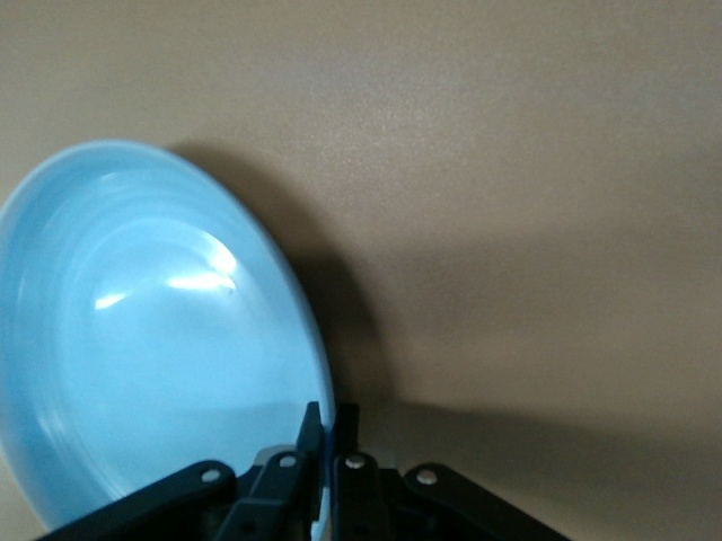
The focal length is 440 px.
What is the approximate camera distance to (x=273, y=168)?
0.517 ft

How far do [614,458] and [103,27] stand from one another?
25.1cm

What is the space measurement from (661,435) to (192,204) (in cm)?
16.8

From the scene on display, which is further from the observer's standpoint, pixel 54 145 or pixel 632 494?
pixel 54 145

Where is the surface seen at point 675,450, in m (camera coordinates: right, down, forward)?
(0.082, 0.047, 0.114)

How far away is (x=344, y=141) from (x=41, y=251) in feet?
0.53

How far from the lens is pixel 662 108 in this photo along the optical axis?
99mm

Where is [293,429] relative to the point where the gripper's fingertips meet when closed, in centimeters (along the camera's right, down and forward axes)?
(-1.6, 0.0, 0.1)

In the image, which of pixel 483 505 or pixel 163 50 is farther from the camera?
pixel 163 50

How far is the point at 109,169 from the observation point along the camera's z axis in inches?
6.86

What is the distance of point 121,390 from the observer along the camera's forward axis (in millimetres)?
207

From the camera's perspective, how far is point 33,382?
0.22m

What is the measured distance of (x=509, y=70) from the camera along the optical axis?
113 millimetres

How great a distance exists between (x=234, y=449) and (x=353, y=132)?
0.14 meters

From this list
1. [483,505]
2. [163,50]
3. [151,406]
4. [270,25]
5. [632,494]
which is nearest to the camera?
[483,505]

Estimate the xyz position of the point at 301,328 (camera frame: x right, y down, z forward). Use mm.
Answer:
(-22, 20, 155)

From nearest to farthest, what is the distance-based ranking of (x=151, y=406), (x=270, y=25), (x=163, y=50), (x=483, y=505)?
1. (x=483, y=505)
2. (x=270, y=25)
3. (x=163, y=50)
4. (x=151, y=406)

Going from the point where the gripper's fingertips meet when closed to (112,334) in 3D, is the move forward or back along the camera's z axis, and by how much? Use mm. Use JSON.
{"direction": "forward", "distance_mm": 38}

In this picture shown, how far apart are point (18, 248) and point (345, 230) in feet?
0.54

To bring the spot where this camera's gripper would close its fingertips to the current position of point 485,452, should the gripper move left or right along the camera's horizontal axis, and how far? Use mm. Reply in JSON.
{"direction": "right", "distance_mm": 50}

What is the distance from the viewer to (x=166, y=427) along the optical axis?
7.79 inches

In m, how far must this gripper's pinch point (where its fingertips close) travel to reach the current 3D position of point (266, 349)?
0.04

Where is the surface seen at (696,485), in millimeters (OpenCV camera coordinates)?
(87, 56, 114)

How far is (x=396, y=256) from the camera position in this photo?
0.463ft

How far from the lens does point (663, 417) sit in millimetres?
114

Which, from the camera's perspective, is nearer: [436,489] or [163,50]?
[436,489]

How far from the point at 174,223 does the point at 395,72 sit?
103 mm
